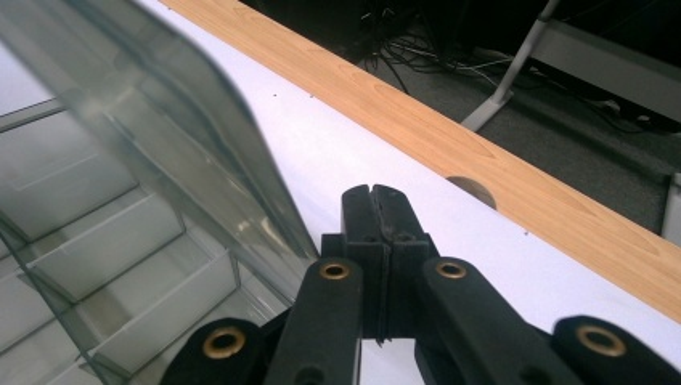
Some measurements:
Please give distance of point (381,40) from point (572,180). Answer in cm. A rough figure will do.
around 104 cm
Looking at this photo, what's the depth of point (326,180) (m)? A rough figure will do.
around 0.24 m
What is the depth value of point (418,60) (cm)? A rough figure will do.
around 171 cm
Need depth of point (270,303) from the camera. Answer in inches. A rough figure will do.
around 7 in
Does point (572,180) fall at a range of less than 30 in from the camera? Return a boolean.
false
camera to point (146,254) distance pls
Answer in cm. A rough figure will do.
around 19 cm
